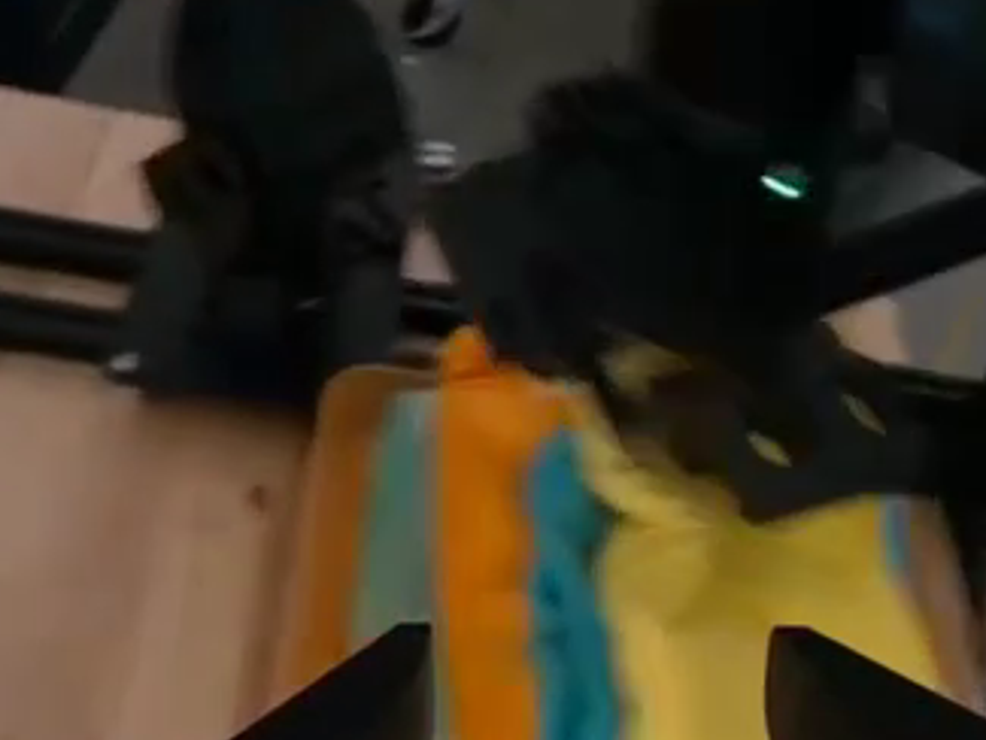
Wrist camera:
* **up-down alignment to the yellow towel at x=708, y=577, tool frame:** down: 62 mm
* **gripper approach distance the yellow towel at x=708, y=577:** 170 mm
